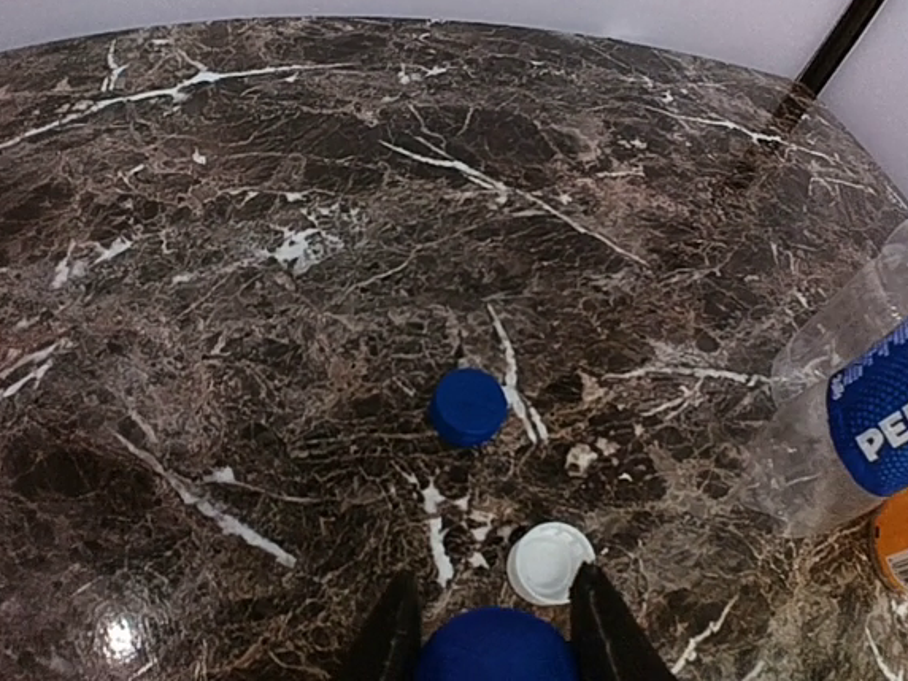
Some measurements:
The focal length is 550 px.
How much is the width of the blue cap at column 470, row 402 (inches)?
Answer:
Just about 1.2 inches.
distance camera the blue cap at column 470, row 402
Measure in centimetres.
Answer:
Looks like 21.3 centimetres.
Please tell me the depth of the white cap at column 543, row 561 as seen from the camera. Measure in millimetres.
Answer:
That's 183 millimetres.
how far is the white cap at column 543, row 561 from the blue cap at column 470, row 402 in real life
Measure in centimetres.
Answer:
My estimate is 6.8 centimetres.
